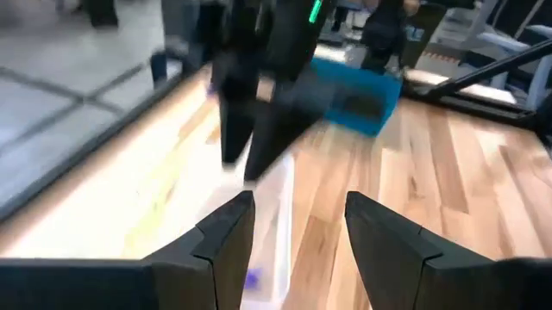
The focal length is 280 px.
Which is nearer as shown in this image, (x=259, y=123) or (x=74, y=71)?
(x=259, y=123)

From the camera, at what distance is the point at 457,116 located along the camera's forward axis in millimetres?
602

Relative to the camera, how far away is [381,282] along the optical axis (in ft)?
0.255

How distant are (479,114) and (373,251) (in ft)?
2.228

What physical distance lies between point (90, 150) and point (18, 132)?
5.622ft

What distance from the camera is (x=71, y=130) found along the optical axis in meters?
1.657

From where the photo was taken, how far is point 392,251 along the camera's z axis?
0.234ft

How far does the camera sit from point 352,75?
1.838ft

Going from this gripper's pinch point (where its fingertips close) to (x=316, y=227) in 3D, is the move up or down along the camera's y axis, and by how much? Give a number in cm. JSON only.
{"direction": "down", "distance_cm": 7.1}

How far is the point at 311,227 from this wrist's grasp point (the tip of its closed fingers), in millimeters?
258

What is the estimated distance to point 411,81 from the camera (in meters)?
0.655

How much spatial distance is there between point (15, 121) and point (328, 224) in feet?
6.883

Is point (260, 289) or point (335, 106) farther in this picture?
point (260, 289)

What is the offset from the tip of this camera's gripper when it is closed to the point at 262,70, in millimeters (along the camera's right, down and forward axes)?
(-21, -82, 92)

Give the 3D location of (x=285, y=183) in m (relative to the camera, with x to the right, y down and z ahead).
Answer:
(0.012, 0.038, 0.404)

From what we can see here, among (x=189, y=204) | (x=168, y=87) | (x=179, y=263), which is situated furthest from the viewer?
(x=168, y=87)

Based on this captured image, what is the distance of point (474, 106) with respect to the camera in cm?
60.8

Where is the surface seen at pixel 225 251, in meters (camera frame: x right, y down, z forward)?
(-0.012, 0.022, 0.066)

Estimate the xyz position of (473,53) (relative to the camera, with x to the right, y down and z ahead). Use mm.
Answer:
(1162, -617, 1644)

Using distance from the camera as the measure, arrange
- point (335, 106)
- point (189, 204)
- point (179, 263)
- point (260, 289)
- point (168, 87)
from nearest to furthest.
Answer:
1. point (179, 263)
2. point (335, 106)
3. point (260, 289)
4. point (189, 204)
5. point (168, 87)

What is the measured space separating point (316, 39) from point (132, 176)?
0.312 m

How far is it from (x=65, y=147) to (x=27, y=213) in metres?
1.520

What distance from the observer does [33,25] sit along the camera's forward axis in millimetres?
2621

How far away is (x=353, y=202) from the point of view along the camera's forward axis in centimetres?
9.6

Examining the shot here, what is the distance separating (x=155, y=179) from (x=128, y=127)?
0.129 m

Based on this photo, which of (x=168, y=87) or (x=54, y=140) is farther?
(x=54, y=140)

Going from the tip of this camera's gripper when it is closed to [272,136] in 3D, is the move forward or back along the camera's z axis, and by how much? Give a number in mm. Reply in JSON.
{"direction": "forward", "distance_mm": 96}
